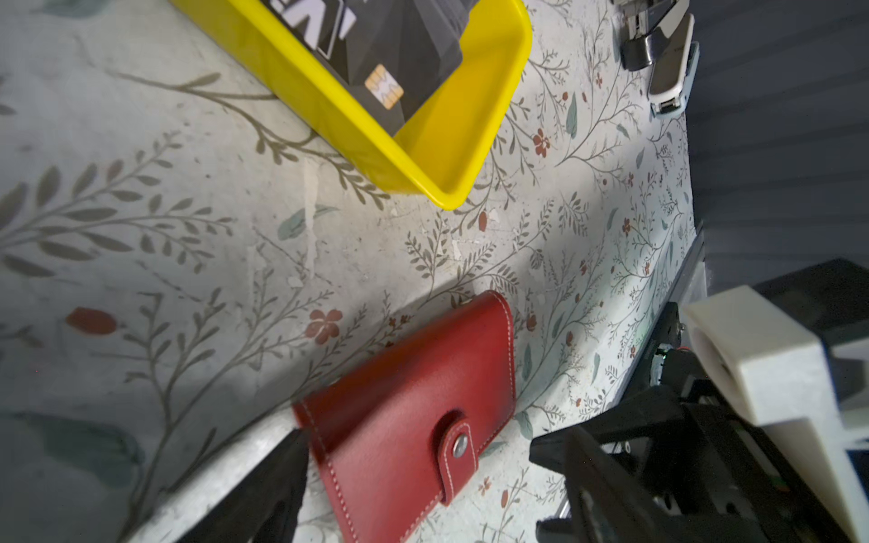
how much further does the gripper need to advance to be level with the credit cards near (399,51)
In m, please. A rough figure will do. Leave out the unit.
0.05
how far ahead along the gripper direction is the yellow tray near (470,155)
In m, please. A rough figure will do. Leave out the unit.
0.06
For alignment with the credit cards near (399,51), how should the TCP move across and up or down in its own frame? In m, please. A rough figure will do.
left 0.01 and up 0.10
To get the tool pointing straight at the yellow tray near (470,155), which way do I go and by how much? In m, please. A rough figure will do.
right 0.01 and up 0.07
